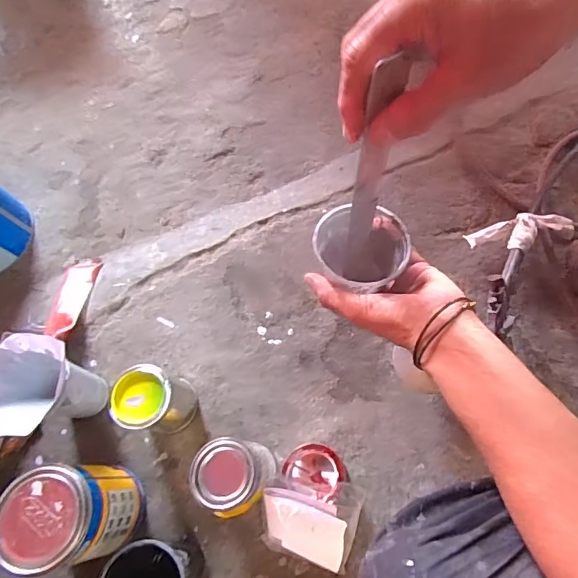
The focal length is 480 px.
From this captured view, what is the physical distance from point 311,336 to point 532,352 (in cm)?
31.9

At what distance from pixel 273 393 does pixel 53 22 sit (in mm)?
958

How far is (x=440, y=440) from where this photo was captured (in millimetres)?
638

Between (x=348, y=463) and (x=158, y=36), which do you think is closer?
(x=348, y=463)

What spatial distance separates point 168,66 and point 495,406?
95.1 centimetres

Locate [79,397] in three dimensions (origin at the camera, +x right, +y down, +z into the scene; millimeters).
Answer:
(-259, 135, 654)

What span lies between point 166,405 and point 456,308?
382mm

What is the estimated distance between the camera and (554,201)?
2.386 feet

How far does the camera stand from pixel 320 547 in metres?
0.59

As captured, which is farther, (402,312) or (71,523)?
(71,523)

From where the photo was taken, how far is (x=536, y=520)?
0.926 ft

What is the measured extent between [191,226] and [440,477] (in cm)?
55.5

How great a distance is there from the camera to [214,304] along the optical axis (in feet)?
2.47

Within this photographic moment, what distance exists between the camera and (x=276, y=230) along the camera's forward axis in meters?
0.78

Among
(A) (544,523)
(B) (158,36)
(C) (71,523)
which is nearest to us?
(A) (544,523)

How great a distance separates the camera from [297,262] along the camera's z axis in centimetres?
75.1

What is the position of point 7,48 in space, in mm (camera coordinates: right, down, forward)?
(-590, -517, 1083)

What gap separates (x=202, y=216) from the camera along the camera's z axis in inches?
33.99

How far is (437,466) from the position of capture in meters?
0.62

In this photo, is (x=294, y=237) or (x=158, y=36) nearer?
(x=294, y=237)

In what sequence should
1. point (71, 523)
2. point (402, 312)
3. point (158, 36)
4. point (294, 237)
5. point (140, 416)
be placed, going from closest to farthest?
point (402, 312) < point (71, 523) < point (140, 416) < point (294, 237) < point (158, 36)

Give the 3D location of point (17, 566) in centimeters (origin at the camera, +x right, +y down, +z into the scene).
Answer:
(-27.0, 28.0, 54.1)
